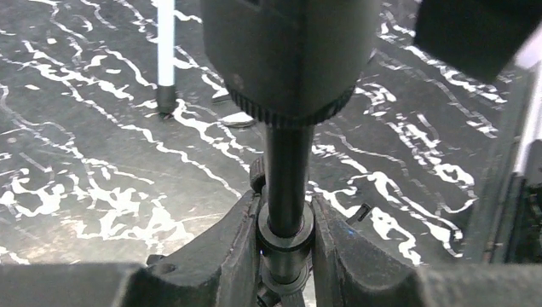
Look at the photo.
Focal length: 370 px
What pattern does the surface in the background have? White marble-like veins on grey
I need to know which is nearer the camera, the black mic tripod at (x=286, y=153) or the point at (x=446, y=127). the black mic tripod at (x=286, y=153)
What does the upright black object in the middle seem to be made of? It seems to be made mostly of black plastic or coated metal.
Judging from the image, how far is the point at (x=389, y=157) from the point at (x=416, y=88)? 12cm
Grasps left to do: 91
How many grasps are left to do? There are 91 grasps left to do.
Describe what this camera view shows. A black object with a wide top and a narrow neck stands upright in the middle of the view, with two dark gripper fingers reaching up around its lower part. Behind it is a grey surface with white streaks. A pale rod with a dark end shows at the upper left, and blurry dark shapes fill the right side.
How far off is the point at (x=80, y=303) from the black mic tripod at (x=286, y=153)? 6cm
